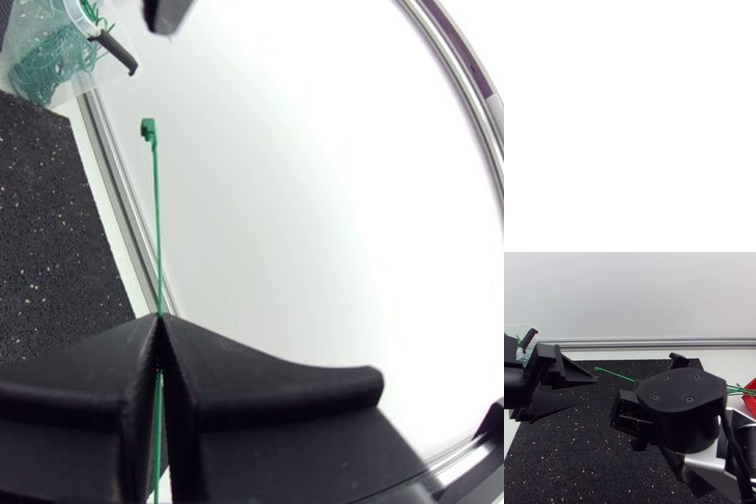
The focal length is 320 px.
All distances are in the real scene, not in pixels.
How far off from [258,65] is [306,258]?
382mm

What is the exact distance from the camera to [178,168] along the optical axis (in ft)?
1.91

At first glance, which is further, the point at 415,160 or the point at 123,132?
the point at 123,132

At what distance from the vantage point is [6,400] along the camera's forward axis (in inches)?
1.17

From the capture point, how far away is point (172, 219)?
59.0 cm

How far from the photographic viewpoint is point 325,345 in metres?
0.59

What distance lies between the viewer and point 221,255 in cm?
58.9

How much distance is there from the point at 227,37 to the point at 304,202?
0.37 metres

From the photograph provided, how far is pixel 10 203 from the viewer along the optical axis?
0.27 metres

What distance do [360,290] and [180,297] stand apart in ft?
1.14

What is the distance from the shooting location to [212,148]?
22.60 inches

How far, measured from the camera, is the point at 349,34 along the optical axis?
1.744ft

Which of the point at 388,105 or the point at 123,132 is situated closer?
the point at 388,105

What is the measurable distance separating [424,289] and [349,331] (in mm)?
175

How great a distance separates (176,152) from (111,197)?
0.15 meters

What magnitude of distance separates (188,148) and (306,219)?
259mm

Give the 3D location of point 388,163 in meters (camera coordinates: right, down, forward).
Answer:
(0.268, -0.159, 0.552)

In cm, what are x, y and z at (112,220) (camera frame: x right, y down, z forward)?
(-24.9, -5.7, 53.1)

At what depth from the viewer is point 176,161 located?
58.1 cm

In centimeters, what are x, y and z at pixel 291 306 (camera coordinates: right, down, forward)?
(7.7, 10.2, 58.7)
